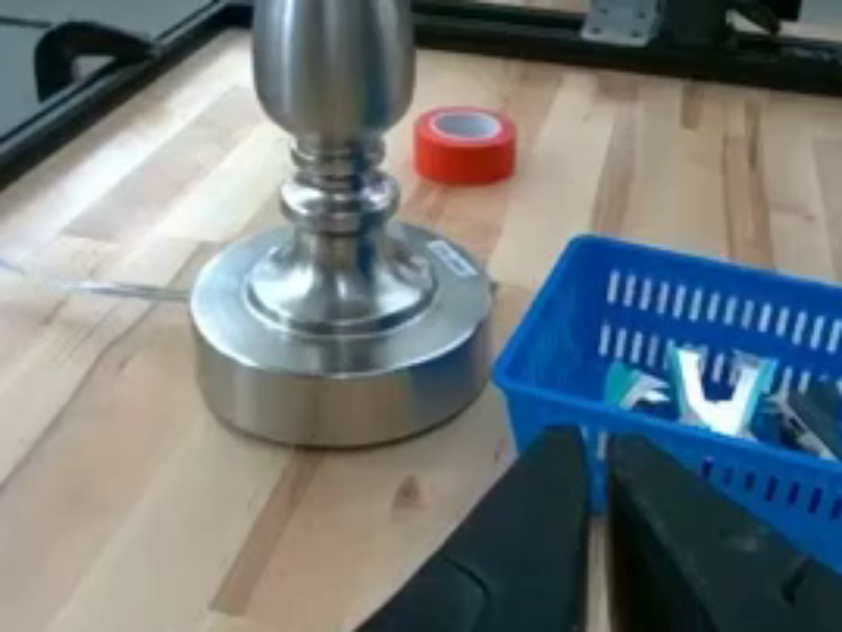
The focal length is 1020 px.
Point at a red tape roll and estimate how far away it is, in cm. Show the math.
Position in the image: (464, 136)
Edge pixels: (414, 145), (514, 145)
Size in the image = 514 - 414 = 100 px
Actual size ≈ 5.9 cm
Distance from the camera = focal length × actual size / size in the image = 1020 × 5.9 / 100 = 60.2 cm
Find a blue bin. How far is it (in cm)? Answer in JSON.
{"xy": [636, 301], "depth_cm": 42.9}
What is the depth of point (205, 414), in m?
0.402
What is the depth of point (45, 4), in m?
3.123
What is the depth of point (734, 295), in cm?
41.5
